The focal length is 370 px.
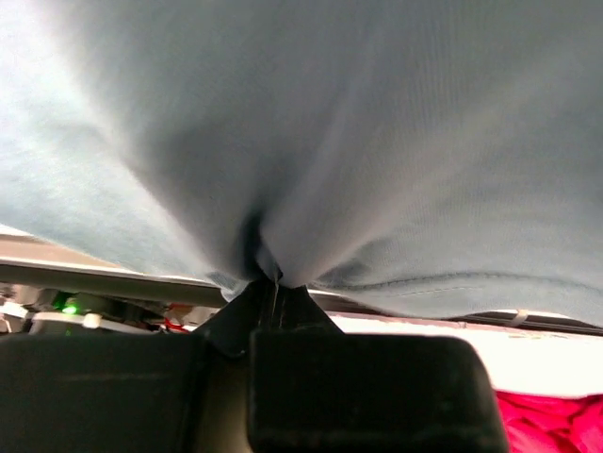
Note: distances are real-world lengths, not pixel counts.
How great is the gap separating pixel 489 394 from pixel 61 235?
5.94 inches

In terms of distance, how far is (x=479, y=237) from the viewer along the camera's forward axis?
10.0 cm

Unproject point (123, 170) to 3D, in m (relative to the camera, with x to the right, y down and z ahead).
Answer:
(-0.047, -0.016, 0.101)

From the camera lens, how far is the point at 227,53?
0.067 metres

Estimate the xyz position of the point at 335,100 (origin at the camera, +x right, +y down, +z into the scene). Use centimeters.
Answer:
(0.8, -2.5, 7.3)

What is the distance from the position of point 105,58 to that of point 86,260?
0.423 feet

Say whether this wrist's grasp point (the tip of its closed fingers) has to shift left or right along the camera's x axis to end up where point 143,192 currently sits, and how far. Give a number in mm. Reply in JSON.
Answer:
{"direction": "left", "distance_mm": 38}

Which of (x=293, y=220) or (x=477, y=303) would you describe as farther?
(x=477, y=303)

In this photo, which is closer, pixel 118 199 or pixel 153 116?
pixel 153 116

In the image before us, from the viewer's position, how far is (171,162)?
92mm

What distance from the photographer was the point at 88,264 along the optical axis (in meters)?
0.179

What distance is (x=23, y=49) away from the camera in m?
0.076

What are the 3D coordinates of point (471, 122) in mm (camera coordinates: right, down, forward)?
(35, -21, 73)

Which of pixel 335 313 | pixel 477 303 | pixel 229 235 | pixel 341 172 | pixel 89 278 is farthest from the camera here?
pixel 89 278

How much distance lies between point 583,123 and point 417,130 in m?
0.031

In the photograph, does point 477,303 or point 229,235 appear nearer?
point 229,235

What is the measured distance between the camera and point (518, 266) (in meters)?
0.110

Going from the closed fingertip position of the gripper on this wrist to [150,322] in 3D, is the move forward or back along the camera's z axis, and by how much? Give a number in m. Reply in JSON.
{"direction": "forward", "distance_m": 0.071}

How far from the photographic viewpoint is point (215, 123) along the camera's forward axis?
8.1 cm

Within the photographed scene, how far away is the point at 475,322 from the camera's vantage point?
15.4 centimetres

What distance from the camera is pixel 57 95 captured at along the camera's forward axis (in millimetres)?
84

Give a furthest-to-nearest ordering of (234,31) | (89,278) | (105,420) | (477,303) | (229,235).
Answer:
(89,278) → (477,303) → (229,235) → (234,31) → (105,420)

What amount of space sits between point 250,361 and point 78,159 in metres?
0.093

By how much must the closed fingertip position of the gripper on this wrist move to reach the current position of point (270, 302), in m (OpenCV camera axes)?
(-0.001, 0.003, -0.048)

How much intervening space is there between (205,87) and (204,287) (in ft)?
0.370

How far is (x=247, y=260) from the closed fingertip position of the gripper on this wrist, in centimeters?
3.3
